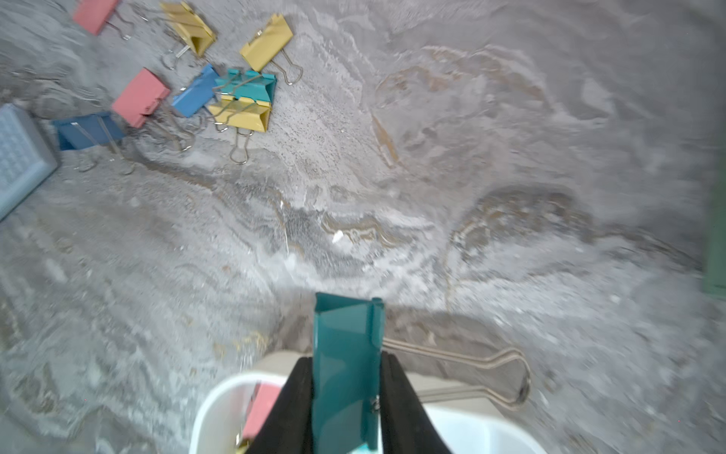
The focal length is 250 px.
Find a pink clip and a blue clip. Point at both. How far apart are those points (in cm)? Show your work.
Pink clip: at (145, 92), depth ≈ 25.5 cm
Blue clip: at (193, 98), depth ≈ 25.1 cm
Difference across the image ≈ 5.2 cm
Depth difference = 25.5 − 25.1 = 0.4 cm
Distance = √(difference across the image² + depth difference²) = √(5.2² + 0.4²) = 5.2 cm
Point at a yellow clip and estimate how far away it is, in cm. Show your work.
Pixel: (270, 40)
Edge pixels: (248, 63), (286, 22)
Size in pixels = √((286 − 248)² + (63 − 22)²) = 56 px
True size ≈ 5.1 cm
Distance = focal length × true size ÷ size in pixels = 250 × 5.1 ÷ 56 = 22.8 cm
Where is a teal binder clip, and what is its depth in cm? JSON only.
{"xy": [344, 401], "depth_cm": 7.8}
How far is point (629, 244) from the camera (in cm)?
21.6
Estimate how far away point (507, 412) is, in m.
0.220
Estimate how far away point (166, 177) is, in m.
0.262
